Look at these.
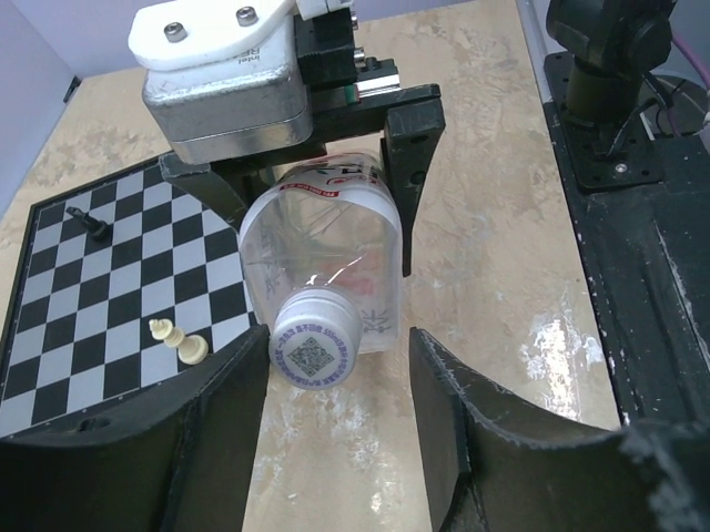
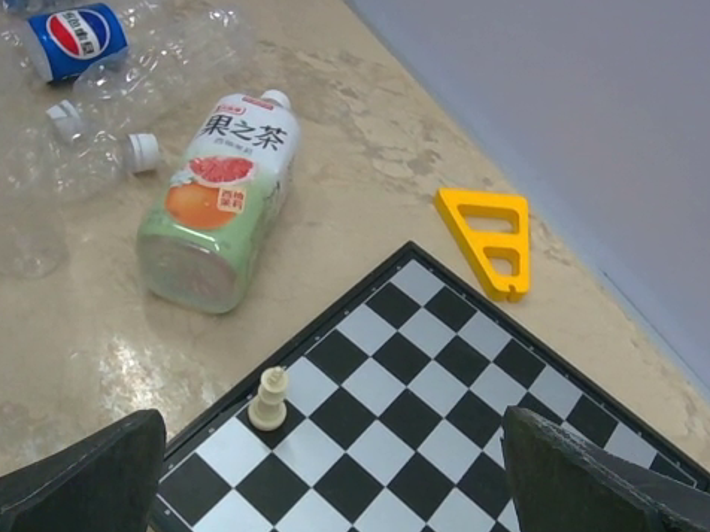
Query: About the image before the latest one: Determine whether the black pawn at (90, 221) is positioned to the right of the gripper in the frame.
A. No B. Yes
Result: A
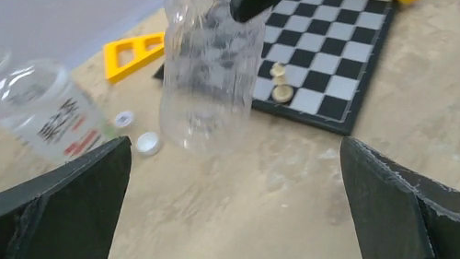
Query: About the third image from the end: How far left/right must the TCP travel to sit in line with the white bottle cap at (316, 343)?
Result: left: 6 millimetres
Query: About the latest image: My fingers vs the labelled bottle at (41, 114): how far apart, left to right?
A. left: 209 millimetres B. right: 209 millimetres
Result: A
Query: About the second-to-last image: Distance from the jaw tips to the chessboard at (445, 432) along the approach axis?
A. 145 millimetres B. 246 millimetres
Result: A
